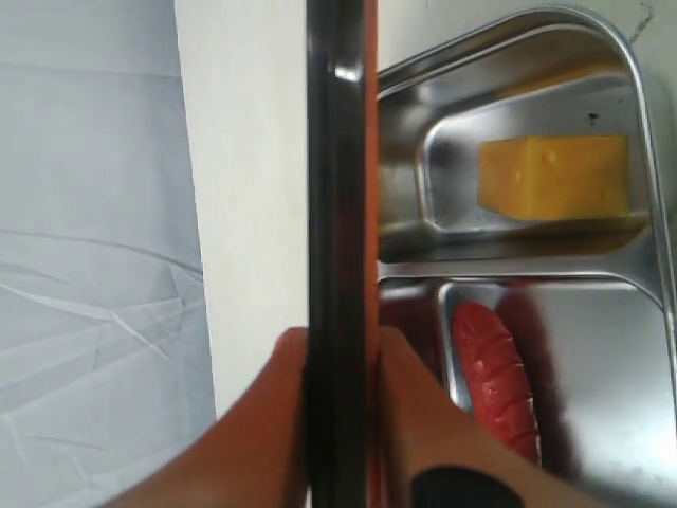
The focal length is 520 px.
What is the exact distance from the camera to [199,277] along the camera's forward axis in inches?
22.15

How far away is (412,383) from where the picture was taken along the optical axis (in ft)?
0.295

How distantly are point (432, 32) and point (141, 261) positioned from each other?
1.208ft

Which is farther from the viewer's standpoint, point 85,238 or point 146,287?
point 146,287

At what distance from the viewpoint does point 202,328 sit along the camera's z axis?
566mm

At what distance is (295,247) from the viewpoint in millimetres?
390

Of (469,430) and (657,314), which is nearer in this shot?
(469,430)

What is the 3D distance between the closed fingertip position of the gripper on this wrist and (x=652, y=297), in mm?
106

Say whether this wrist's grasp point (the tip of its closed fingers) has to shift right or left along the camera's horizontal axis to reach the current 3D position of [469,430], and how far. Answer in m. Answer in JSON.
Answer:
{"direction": "right", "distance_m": 0.018}

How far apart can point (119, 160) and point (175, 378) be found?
229 mm

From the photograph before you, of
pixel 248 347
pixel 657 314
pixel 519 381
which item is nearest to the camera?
pixel 657 314

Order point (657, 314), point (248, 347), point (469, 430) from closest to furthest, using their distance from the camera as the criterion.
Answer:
point (469, 430) < point (657, 314) < point (248, 347)

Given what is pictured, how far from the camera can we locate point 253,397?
0.086 m

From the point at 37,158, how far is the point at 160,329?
7.80 inches

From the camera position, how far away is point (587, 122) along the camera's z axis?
0.739 ft

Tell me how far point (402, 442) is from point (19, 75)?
19.36 inches

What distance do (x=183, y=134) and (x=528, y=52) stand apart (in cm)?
41.4

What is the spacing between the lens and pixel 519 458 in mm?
69

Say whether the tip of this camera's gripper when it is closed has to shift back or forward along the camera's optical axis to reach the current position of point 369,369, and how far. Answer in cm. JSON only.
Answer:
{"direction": "back", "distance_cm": 2.8}

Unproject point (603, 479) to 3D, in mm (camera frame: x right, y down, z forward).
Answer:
(116, 109, 230)

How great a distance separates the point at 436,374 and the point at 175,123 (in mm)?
385

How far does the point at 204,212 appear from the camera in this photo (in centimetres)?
50.2

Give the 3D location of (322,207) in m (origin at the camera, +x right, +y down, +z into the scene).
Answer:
(-0.003, -0.004, 0.086)

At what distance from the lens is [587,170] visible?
0.205 m

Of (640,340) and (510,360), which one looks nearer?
(640,340)

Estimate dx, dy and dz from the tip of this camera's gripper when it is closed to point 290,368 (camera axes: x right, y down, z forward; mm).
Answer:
(-10, -7, -25)

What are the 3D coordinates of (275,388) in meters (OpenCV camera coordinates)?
(-0.010, 0.027, 0.088)
